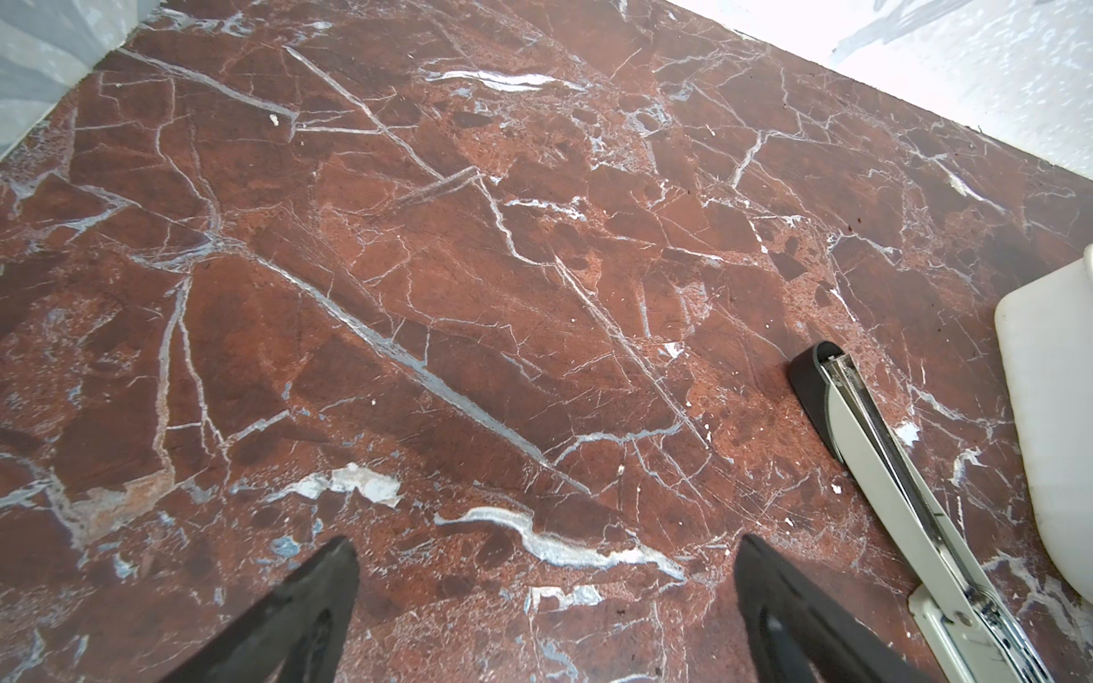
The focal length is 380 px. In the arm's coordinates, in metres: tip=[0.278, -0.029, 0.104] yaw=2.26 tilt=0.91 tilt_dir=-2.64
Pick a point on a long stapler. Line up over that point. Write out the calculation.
Long stapler: pixel (981, 646)
Spot straight below the gripper: (494, 544)
Gap right in the picture ≈ 0.243 m
Gap up in the picture ≈ -0.047 m
Picture right, in the arm's axes = (cos(yaw), sin(yaw)) = (cos(2.26), sin(2.26)) = (-0.636, 0.772)
Picture up, in the arm's axes = (-sin(yaw), cos(yaw)) = (-0.772, -0.636)
Move = gap right * picture right + gap up * picture up = 0.243 * (-0.636, 0.772) + (-0.047) * (-0.772, -0.636) = (-0.118, 0.217) m
Target = tip + move = (0.278, -0.029) + (-0.118, 0.217) = (0.160, 0.188) m
Length of the move = sqrt((-0.118)^2 + 0.217^2) = 0.247 m
Lined up to begin with (within 0.02 m)? 0.247 >= 0.02, so no
